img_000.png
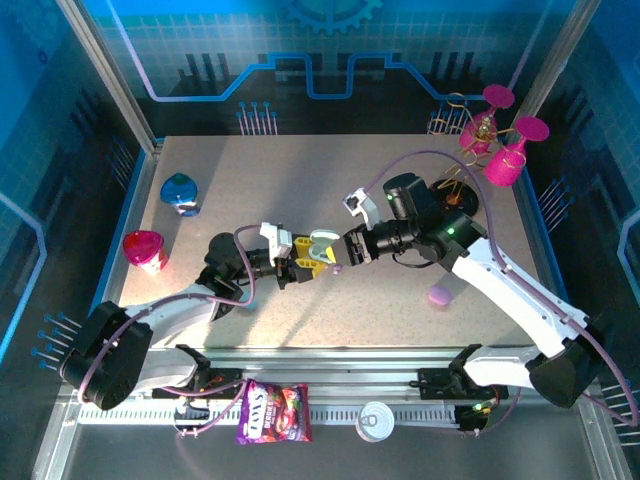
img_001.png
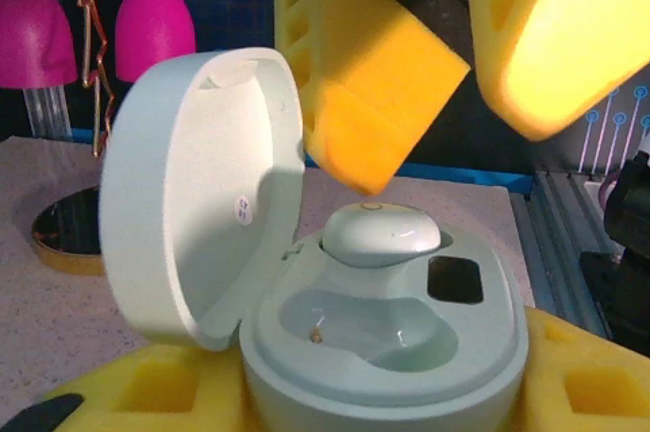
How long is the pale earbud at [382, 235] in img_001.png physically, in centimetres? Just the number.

2.0

